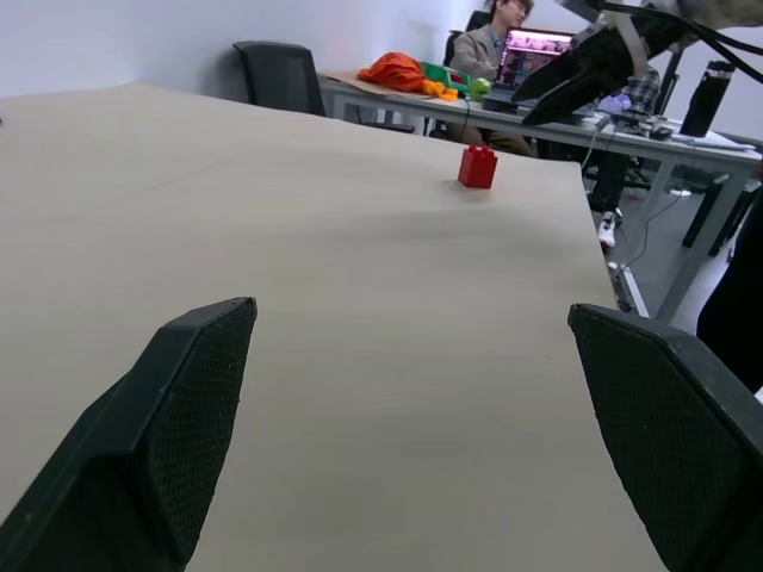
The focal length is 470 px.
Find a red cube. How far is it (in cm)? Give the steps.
Pixel: (478, 163)
Opposite edges: (473, 187), (482, 147)
Apparent size = sqrt((482 - 473)**2 + (187 - 147)**2) = 41 px
Actual size ~ 4.6 cm
Distance from the camera = focal length * actual size / apparent size = 470 * 4.6 / 41 = 52.7 cm
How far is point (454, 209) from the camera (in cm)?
48.6
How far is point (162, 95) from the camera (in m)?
0.813
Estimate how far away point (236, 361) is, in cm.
9.2
